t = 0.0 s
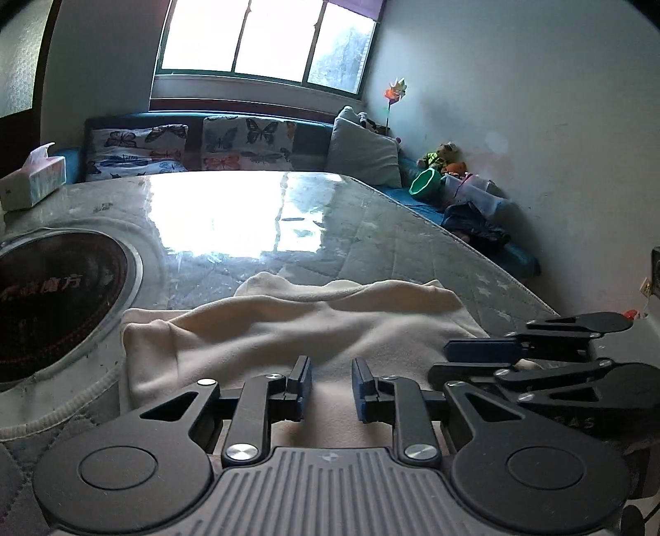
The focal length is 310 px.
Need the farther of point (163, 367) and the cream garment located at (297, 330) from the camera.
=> cream garment located at (297, 330)
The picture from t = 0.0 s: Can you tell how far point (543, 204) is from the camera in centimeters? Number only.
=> 155.1
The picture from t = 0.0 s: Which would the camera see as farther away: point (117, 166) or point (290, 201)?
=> point (117, 166)
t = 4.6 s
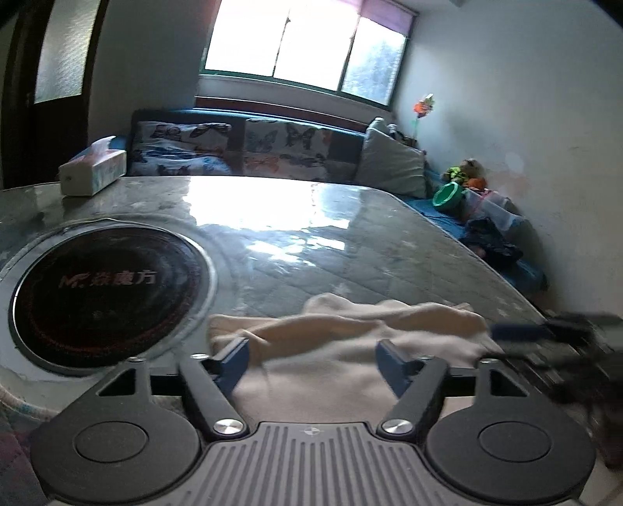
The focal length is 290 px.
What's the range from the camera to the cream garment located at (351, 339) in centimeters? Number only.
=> 22.3
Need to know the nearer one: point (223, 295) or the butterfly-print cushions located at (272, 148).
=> point (223, 295)
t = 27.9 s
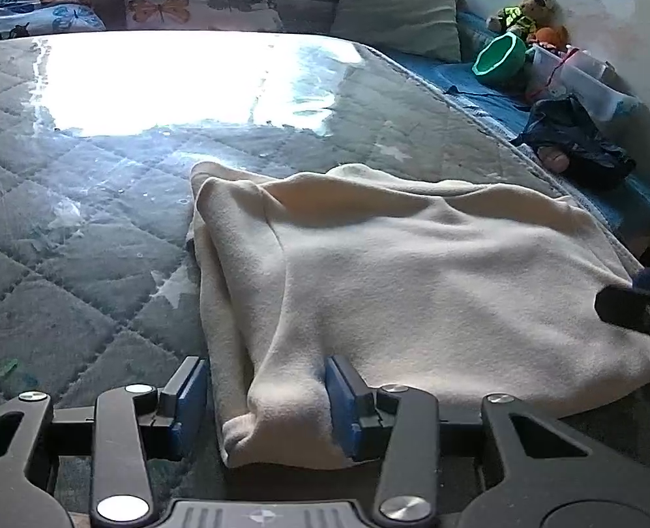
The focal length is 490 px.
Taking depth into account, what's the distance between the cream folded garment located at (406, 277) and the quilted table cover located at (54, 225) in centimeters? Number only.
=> 16.8
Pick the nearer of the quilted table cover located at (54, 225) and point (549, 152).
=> quilted table cover located at (54, 225)
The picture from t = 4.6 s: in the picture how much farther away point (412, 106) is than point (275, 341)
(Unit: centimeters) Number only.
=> 230.8
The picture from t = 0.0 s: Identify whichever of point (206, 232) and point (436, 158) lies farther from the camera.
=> point (436, 158)
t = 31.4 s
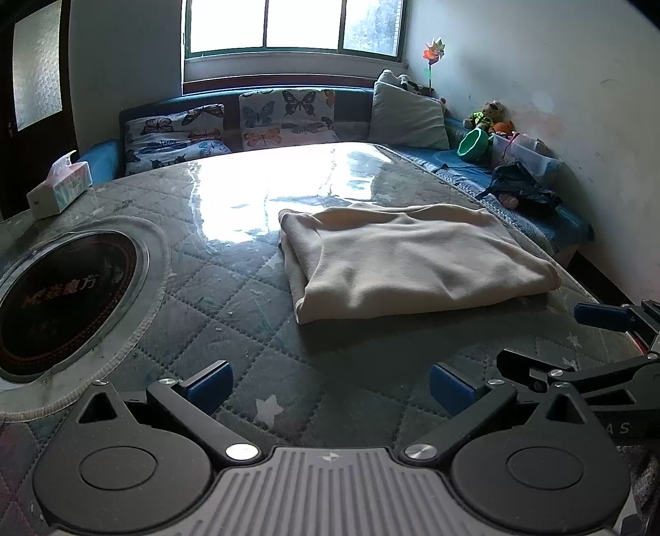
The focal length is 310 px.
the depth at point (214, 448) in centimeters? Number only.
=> 6.1
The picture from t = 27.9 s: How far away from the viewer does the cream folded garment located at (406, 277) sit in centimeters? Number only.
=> 20.8
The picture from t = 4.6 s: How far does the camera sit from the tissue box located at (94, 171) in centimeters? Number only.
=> 35.1
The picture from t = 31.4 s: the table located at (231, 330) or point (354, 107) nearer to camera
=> table located at (231, 330)
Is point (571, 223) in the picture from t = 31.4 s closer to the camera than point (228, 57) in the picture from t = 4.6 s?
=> Yes.
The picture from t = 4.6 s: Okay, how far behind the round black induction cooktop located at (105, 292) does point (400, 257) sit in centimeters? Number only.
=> 19.0
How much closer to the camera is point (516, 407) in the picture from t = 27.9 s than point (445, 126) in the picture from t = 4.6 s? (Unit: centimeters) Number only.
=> 208.9
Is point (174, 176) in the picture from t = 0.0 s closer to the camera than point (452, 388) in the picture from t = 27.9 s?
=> No.
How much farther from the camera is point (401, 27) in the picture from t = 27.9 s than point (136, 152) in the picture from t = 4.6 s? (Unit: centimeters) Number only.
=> 55.9
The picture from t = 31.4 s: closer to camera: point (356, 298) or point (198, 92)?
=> point (356, 298)
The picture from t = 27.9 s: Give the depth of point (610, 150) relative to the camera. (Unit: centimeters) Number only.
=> 132.1
